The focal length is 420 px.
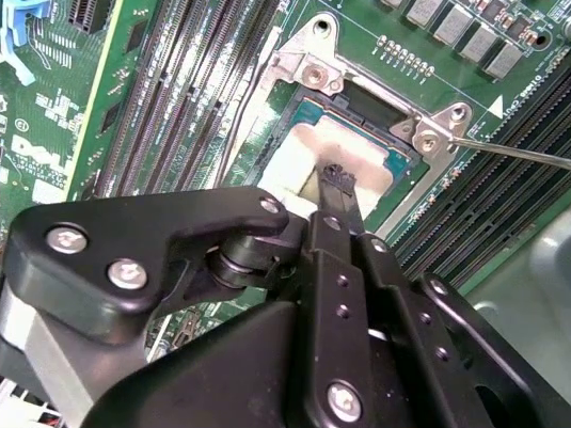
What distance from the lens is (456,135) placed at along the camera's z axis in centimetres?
15.0

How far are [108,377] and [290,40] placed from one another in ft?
0.372

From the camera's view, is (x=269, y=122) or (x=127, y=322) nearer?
(x=127, y=322)

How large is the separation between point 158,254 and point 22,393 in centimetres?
23.3

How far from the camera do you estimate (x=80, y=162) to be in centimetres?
13.7

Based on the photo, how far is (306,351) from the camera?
7.0cm

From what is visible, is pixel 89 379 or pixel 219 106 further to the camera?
pixel 219 106

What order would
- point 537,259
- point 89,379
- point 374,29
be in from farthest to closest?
point 537,259, point 374,29, point 89,379

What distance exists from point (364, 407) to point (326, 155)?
0.335 ft

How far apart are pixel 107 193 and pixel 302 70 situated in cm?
9.3

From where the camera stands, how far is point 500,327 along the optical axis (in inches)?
6.78

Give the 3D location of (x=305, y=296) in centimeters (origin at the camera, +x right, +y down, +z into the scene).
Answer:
(0.4, 1.7, 8.8)

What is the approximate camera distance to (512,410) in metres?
0.090

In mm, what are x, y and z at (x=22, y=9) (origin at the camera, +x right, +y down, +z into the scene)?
(-79, -61, 128)

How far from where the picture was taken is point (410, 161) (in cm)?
15.5

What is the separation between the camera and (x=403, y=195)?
0.547 feet

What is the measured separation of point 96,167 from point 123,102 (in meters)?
0.027

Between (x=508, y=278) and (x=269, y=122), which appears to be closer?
(x=269, y=122)

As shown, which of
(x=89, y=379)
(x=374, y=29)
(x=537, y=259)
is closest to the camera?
(x=89, y=379)

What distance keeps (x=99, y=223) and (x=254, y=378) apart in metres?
0.040

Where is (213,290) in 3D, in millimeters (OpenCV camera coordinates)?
(-19, 21, 113)

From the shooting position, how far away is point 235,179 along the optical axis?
0.548 feet

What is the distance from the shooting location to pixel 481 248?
17.7 centimetres
